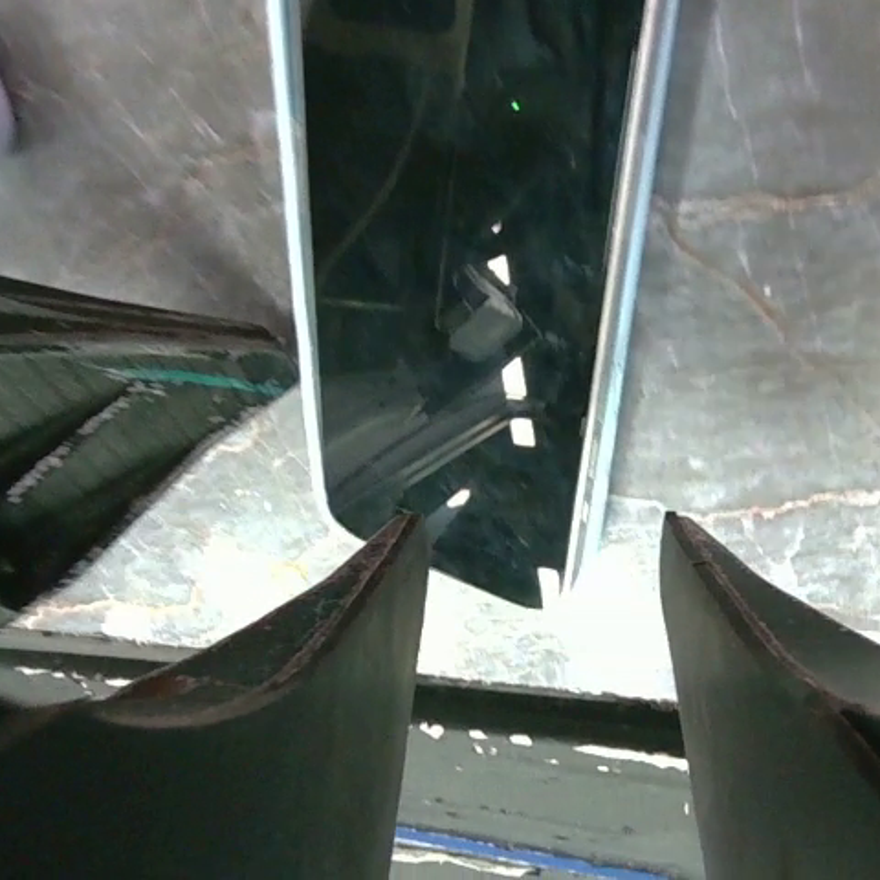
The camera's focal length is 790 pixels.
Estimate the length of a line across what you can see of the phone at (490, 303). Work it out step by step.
Real size ≈ 7.7 cm
Opposite edges: (297, 303), (633, 303)
Apparent size = 633 - 297 = 336 px
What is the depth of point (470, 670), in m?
0.243
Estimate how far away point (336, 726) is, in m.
0.083
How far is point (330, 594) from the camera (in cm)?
10.3
